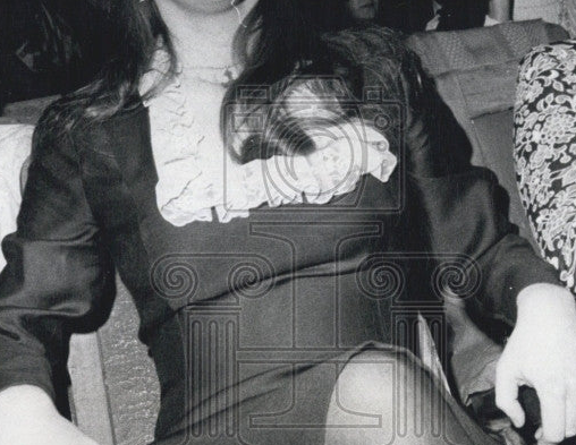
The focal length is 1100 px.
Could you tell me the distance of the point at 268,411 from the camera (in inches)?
99.1

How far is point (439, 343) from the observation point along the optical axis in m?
2.52

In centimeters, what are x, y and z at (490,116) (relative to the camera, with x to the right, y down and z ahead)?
(47, -25, 254)

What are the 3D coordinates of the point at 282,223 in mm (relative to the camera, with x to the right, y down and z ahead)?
(-11, 2, 2490)

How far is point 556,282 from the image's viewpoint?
8.11ft

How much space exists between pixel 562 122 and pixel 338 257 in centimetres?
59

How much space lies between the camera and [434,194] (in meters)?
2.51

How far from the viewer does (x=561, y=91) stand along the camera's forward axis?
2476mm

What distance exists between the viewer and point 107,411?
253cm

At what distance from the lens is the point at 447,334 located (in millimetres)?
2515

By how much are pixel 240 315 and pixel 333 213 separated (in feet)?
1.02

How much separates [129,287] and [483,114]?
906 millimetres

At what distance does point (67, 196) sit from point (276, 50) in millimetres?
585

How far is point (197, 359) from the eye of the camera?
98.5 inches

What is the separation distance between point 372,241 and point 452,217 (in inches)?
7.7

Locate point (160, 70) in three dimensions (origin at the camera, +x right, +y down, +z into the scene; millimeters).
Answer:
(-296, -353, 2544)

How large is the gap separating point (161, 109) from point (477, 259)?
0.80 metres

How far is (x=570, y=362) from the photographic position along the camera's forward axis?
245 cm
